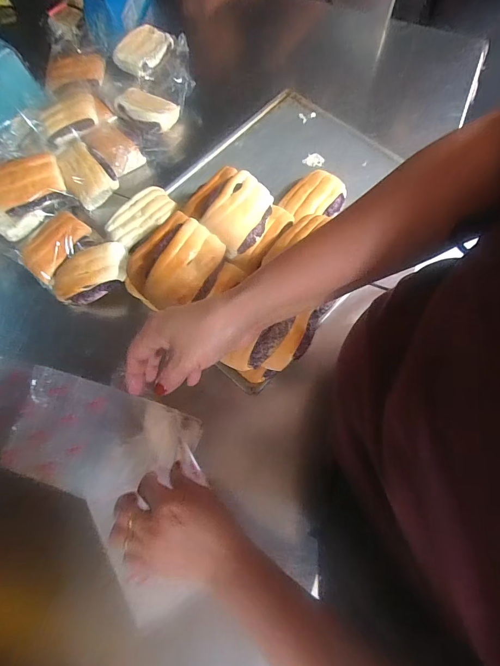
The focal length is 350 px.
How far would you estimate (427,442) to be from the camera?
18.7cm

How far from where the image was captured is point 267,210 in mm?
460

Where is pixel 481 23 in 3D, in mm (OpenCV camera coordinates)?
(807, -1081, 1219)

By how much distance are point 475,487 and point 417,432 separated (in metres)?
0.035

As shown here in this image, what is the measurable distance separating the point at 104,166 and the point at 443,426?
0.562 meters

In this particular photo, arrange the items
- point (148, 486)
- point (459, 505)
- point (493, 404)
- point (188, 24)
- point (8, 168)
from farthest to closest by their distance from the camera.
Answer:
point (188, 24), point (8, 168), point (148, 486), point (493, 404), point (459, 505)

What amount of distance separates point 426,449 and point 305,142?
1.855 feet

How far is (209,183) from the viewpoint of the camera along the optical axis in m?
0.478

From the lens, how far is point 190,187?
0.555 metres

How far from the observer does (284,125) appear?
0.609 meters

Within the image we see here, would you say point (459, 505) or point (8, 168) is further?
point (8, 168)

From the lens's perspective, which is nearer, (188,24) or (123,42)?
(123,42)

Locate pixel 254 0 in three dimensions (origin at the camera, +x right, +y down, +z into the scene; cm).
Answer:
(1.1, -76.1, 80.0)

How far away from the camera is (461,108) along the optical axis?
626 millimetres

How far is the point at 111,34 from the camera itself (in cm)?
64.5

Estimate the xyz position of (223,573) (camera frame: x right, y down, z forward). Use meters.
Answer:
(-0.024, 0.211, 0.306)

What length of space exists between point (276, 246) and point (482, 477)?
326mm

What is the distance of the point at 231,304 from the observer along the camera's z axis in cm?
26.1

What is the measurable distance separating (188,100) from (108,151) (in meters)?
0.189

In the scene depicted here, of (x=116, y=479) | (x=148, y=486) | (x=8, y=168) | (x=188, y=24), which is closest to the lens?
(x=148, y=486)

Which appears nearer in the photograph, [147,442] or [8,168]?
[147,442]

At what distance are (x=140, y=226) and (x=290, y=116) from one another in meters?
0.351

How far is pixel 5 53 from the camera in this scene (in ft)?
1.791
